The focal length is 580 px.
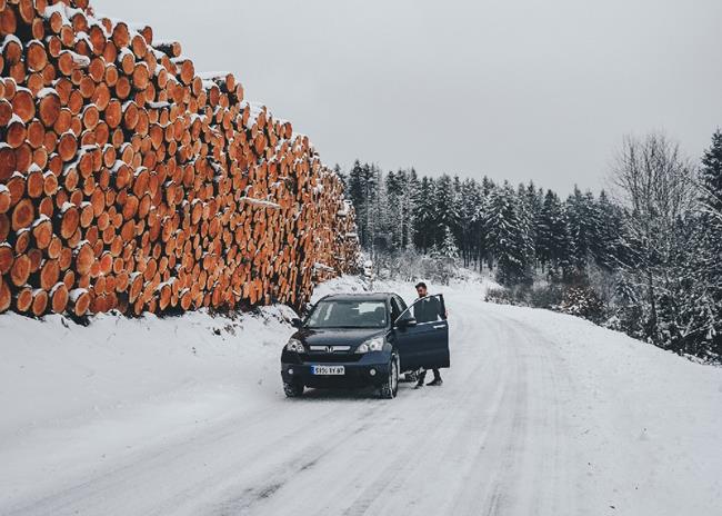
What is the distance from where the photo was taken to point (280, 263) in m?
14.2

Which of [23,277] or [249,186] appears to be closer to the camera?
[23,277]

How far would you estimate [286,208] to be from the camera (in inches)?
560

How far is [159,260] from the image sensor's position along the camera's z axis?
9.30 meters

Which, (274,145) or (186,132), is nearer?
(186,132)

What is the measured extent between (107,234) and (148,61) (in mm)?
2676

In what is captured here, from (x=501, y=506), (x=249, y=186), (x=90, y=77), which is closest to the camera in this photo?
(x=501, y=506)

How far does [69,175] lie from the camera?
7008 millimetres

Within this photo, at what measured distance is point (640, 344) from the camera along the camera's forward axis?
17.4m

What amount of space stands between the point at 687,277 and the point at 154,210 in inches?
862

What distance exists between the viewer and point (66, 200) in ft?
23.2

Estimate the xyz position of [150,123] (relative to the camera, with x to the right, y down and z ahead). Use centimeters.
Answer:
(-317, -201, 870)

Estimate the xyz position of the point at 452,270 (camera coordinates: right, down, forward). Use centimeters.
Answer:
(1121, 156, 7069)

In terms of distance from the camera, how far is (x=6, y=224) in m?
6.19

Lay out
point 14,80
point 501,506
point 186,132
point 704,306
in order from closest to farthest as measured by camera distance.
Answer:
point 501,506 < point 14,80 < point 186,132 < point 704,306

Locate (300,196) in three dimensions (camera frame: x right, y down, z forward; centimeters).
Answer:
(-159, -162, 1516)

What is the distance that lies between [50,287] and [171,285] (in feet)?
8.60

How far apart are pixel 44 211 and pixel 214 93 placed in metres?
4.72

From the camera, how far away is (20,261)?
643 cm

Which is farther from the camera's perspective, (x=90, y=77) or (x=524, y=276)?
(x=524, y=276)

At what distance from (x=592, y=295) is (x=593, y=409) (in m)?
32.7

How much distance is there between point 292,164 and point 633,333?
764 inches

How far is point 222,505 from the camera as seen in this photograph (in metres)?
4.17
